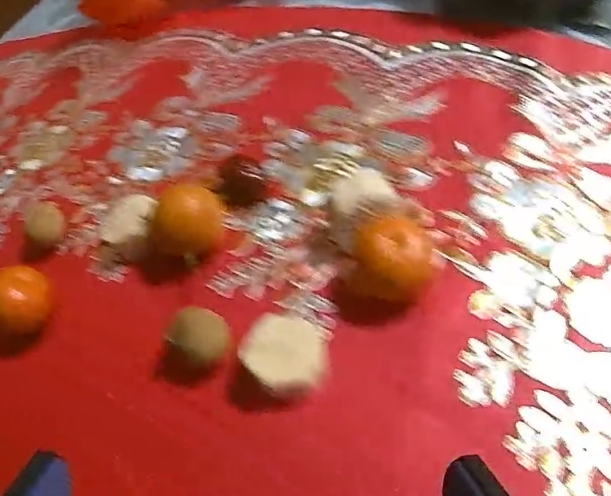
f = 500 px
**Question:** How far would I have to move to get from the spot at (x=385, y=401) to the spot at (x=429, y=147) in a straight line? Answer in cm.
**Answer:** Around 13.2 centimeters, point to point.

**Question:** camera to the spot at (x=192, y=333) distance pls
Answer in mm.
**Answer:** I'd say 183 millimeters.

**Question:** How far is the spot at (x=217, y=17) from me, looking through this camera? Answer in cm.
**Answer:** That's 37.5 centimeters.

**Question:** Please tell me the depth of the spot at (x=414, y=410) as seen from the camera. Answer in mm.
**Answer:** It's roughly 173 millimeters from the lens.

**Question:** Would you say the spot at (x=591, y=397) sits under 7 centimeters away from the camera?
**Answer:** nope

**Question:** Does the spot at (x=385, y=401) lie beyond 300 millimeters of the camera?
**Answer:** nope

